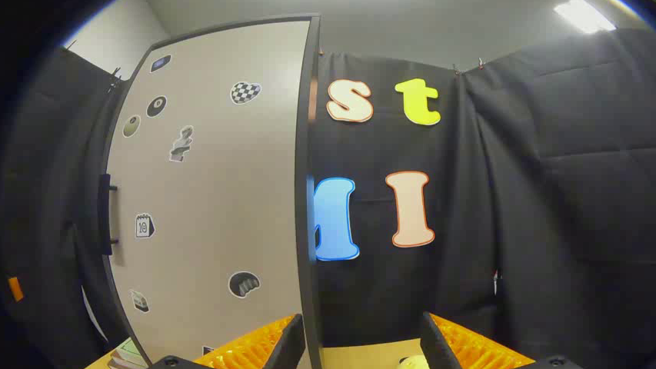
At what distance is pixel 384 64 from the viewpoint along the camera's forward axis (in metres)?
1.100

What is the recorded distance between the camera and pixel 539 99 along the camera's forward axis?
68.6 centimetres

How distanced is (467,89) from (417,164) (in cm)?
58.4

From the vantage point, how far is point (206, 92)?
0.348 meters

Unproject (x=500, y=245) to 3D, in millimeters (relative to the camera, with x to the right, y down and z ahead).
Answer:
(724, 274, 828)

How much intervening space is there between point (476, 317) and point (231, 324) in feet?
3.568

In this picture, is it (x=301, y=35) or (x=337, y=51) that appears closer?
(x=301, y=35)

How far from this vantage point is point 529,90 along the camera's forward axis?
2.375 feet

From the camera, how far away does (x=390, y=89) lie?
1065 millimetres

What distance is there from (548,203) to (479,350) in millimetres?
954

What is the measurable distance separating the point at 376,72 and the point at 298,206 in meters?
1.041

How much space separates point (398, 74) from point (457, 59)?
41.6 centimetres

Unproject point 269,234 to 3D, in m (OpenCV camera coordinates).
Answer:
(-0.081, 0.074, 0.323)

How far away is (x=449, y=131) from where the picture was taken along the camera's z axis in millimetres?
1016

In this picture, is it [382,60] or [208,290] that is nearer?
[208,290]

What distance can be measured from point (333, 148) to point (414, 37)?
0.952 meters

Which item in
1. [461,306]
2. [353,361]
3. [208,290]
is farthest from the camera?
[461,306]

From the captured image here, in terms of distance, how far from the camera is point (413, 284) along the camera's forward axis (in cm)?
90.4

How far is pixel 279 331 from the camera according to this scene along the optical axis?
11.4 centimetres

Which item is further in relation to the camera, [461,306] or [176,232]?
[461,306]

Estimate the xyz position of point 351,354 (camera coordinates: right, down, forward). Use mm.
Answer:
(55, 597, 597)

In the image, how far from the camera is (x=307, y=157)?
33.8cm

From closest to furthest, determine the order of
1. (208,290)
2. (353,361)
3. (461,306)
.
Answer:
1. (208,290)
2. (353,361)
3. (461,306)
